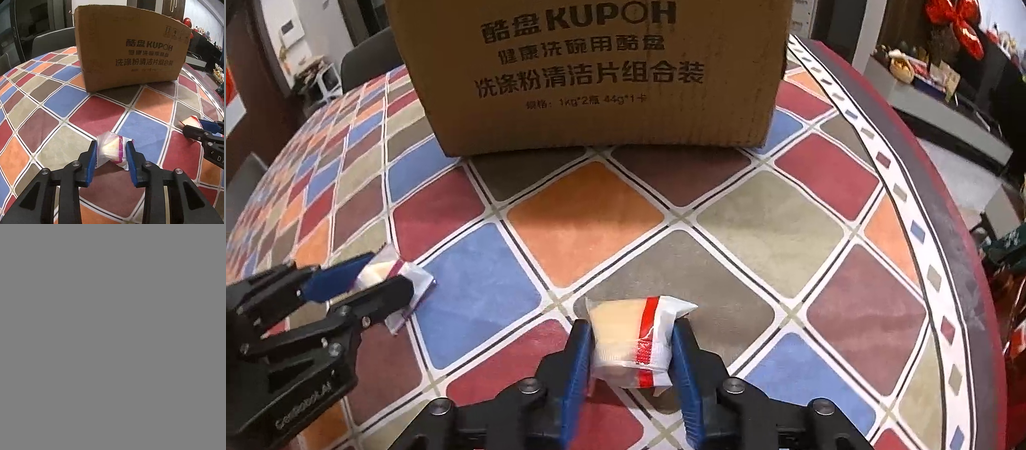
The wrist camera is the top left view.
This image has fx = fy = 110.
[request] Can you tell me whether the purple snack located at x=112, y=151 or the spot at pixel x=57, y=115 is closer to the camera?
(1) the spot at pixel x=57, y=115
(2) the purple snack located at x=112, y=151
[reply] 2
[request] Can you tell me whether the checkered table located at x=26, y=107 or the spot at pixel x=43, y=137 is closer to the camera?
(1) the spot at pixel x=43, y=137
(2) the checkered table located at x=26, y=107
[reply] 1
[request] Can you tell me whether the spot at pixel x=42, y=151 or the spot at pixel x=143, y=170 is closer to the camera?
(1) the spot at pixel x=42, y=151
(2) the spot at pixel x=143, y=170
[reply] 2
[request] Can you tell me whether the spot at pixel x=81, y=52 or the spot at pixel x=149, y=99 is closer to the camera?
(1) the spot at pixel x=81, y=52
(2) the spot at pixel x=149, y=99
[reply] 1
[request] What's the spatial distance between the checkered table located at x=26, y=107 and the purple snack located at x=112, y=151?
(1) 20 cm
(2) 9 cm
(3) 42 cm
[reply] 1
